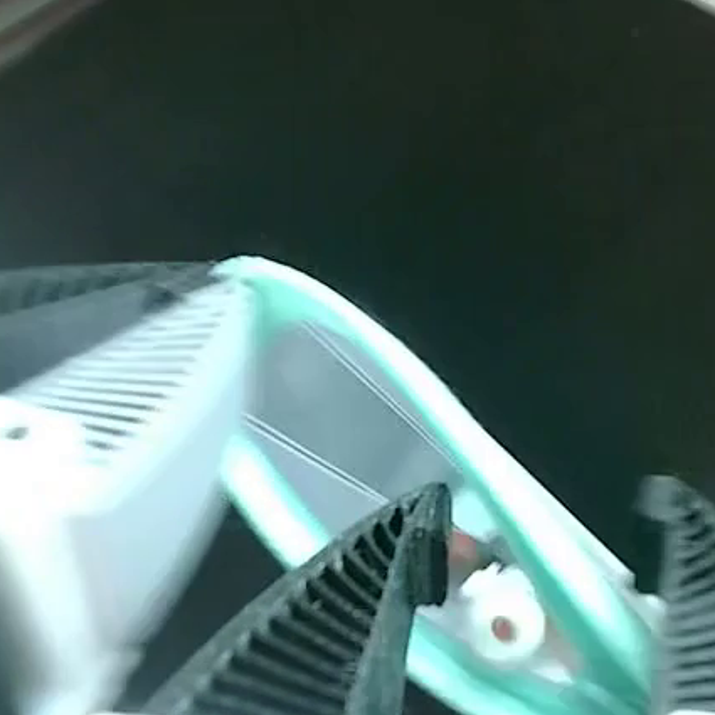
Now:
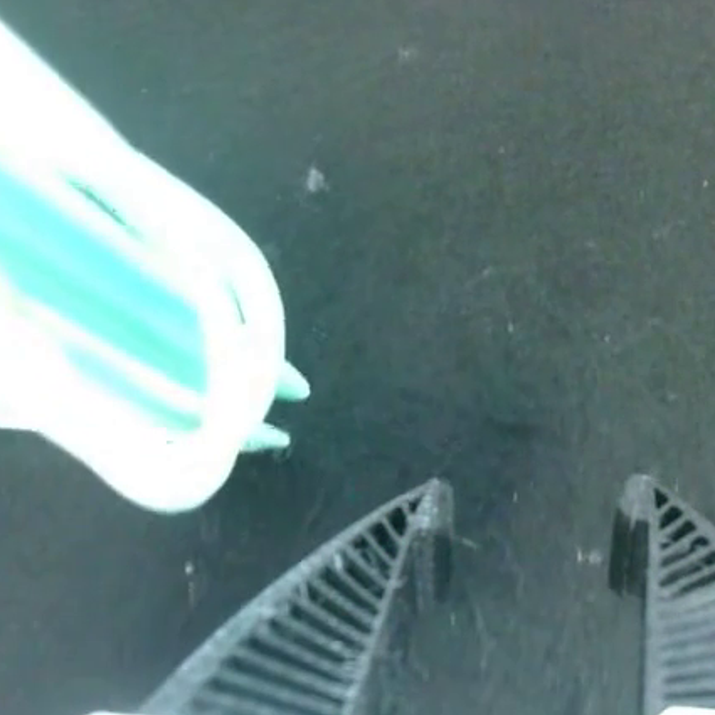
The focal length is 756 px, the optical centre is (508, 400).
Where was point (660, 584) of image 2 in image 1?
on the gripper
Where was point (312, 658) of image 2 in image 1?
on the gripper
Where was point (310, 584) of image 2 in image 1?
on the gripper
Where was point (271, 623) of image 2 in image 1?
on the gripper
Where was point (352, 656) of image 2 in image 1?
on the gripper
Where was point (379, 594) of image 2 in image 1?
on the gripper
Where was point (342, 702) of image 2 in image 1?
on the gripper
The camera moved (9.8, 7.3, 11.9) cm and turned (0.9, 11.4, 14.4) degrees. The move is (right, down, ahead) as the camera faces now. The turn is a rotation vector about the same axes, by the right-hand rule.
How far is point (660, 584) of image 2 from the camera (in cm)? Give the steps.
Match in image 1: it moves with the camera, so can't triangulate
Depth ≈ 10.7 cm
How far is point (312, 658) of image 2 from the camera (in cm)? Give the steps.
Match in image 1: it moves with the camera, so can't triangulate
Depth ≈ 9.5 cm
